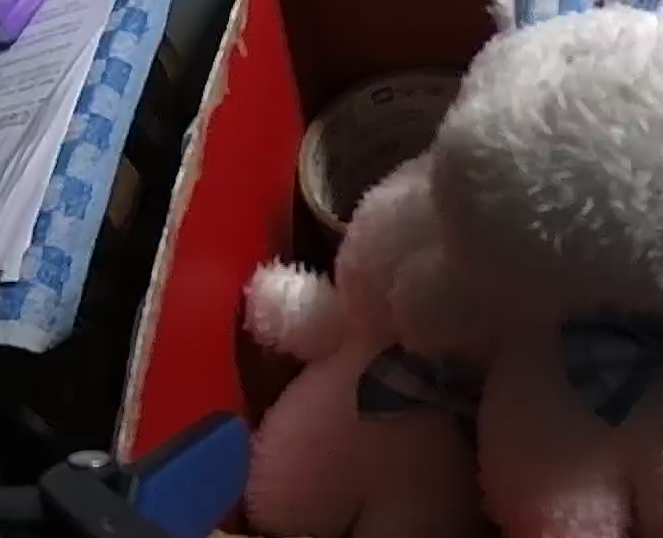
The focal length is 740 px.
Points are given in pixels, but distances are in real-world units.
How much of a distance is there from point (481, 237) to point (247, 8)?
12.0cm

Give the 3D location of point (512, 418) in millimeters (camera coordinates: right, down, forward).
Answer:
(34, 29, 138)

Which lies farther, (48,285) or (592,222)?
(48,285)

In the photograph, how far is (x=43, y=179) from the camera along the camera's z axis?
0.39 m

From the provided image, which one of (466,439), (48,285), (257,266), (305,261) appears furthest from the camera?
(48,285)

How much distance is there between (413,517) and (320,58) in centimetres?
16.2

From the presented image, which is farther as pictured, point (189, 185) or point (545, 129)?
point (189, 185)

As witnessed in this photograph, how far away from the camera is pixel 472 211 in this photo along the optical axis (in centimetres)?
12.2

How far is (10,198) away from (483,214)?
13.29 inches

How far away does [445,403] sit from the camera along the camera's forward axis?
0.550ft

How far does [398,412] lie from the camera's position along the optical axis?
0.17 meters

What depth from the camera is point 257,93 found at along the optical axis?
21.9 centimetres

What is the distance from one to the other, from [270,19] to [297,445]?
0.13 metres

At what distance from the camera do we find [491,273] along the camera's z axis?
127mm

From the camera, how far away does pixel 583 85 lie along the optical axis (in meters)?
0.11

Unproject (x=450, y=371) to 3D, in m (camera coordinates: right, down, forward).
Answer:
(0.025, 0.022, 0.160)

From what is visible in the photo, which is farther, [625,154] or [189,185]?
[189,185]

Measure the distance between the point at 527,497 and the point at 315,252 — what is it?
143 mm

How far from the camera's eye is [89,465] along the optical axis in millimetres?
104

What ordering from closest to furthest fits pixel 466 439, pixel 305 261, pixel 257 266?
pixel 466 439 → pixel 257 266 → pixel 305 261

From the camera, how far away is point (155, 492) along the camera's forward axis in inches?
4.20

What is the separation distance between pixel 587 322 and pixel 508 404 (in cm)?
2.4

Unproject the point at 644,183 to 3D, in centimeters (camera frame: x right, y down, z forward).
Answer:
(4.8, -1.3, 10.7)
